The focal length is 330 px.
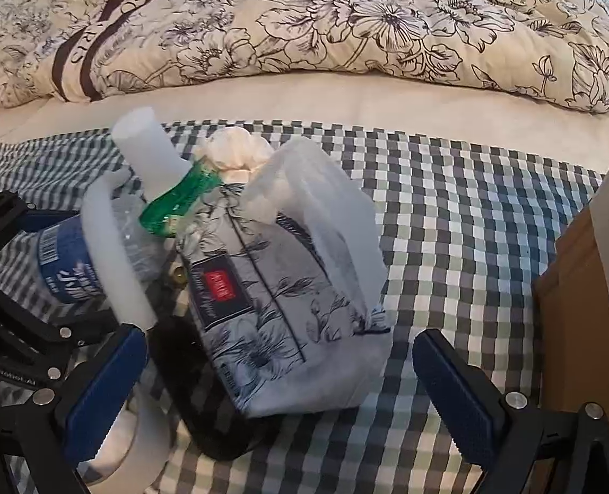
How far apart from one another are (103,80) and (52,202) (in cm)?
24.4

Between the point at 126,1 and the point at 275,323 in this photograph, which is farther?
the point at 126,1

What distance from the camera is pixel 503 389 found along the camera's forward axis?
0.151 meters

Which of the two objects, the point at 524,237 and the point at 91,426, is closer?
the point at 91,426

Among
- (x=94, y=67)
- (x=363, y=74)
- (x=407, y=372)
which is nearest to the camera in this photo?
(x=407, y=372)

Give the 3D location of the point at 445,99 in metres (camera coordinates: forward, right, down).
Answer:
(0.310, 0.157, -0.158)

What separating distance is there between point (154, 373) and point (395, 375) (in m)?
0.143

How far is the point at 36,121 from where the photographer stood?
42.7 centimetres

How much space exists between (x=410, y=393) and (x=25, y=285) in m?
0.317

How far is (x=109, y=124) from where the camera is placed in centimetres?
35.9

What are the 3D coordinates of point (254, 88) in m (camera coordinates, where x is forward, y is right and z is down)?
(0.355, -0.057, -0.189)

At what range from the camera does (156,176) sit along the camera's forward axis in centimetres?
20.4

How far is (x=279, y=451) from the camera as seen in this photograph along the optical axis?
14.9 cm

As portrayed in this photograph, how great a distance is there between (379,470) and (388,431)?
0.022 m

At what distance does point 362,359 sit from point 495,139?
0.849ft

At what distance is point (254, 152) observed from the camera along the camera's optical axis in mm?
236

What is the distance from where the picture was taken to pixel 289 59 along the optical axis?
339mm

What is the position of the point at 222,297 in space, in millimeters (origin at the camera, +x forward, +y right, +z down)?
(145, -37, 23)

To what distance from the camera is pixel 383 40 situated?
297 millimetres

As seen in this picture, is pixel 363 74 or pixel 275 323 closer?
pixel 275 323

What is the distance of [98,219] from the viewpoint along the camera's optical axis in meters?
0.166

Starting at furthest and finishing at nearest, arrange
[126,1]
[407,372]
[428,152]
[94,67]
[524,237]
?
[126,1] → [94,67] → [428,152] → [524,237] → [407,372]

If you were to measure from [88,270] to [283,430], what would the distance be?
0.152 m
